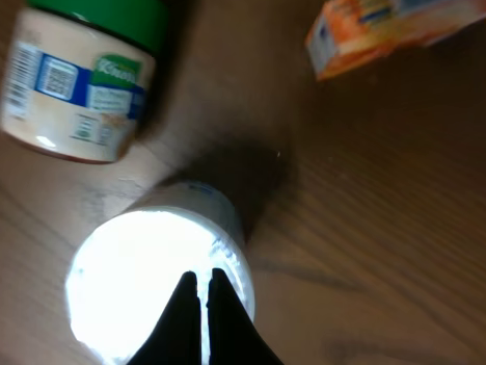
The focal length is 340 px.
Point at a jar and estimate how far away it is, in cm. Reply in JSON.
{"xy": [89, 32], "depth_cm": 14.3}
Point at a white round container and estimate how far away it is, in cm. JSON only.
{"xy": [174, 235], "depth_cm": 12.2}
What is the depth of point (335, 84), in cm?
19.5
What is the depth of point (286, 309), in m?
0.221
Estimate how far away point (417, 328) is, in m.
0.214
